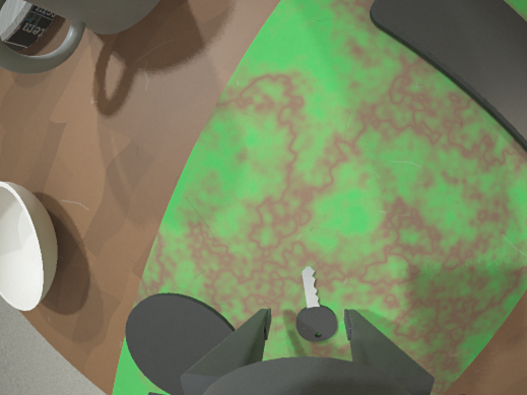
How far do I shift left or right to line up with the coaster at 173,337 (cm)? -> 8.8 centimeters to the left, roughly.
What's the end-effector-frame vertical offset between the gripper's line and the phone at 497,68 (cm)? -> Go 13.6 centimeters up.
can u tell if the phone at 497,68 is left or right of gripper -> Right, judging by the image.
